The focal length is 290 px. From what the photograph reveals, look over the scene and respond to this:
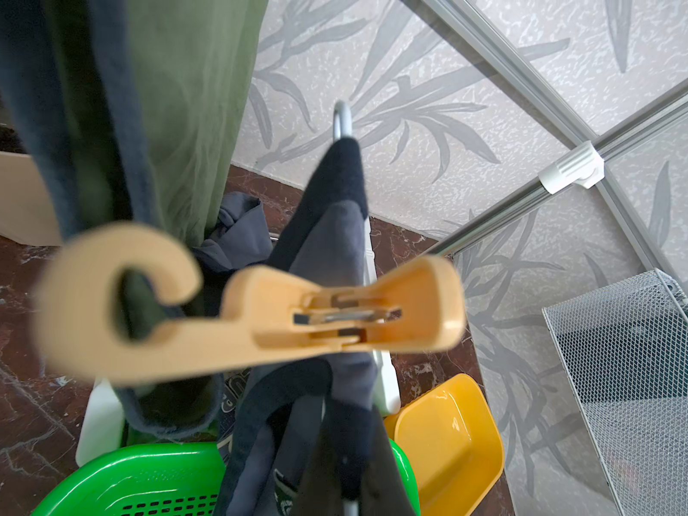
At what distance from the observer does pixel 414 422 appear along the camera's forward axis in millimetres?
517

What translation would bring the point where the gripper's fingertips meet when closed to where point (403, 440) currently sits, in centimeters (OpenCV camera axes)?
(10.0, 24.2, 39.7)

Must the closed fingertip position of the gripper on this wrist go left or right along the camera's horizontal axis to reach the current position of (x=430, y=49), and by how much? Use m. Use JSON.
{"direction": "right", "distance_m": 0.129}

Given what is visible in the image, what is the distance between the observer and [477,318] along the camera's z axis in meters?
0.790

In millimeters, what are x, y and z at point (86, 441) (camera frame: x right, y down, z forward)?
(-243, 162, 280)

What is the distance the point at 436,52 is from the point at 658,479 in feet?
2.217

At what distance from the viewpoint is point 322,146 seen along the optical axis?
567mm

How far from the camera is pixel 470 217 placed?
31.42 inches

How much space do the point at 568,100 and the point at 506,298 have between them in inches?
16.79

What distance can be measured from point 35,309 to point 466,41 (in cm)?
61.0

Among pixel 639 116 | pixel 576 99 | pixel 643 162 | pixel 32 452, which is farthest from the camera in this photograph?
pixel 643 162

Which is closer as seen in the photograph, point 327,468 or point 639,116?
point 327,468

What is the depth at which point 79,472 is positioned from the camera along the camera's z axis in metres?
0.233

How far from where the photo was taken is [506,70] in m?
0.424

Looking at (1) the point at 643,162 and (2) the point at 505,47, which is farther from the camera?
(1) the point at 643,162

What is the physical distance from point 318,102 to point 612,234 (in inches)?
24.84

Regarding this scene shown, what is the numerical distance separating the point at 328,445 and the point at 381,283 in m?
0.042

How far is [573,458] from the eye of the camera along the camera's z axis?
557 millimetres

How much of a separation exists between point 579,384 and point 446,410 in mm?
232

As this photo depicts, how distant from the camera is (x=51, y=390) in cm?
31.2

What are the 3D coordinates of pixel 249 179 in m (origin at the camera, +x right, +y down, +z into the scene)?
(-0.180, -0.140, 0.559)

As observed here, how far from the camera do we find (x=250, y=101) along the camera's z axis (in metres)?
0.482

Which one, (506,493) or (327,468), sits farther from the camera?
(506,493)

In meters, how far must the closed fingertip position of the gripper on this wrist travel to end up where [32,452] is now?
0.381

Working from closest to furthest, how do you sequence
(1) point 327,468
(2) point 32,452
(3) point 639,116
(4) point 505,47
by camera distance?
(1) point 327,468 < (3) point 639,116 < (2) point 32,452 < (4) point 505,47

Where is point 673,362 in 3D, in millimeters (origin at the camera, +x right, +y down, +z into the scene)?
(480, 142, 405)

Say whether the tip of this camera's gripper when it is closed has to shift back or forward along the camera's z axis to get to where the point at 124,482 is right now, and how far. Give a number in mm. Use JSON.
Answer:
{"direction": "forward", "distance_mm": 196}
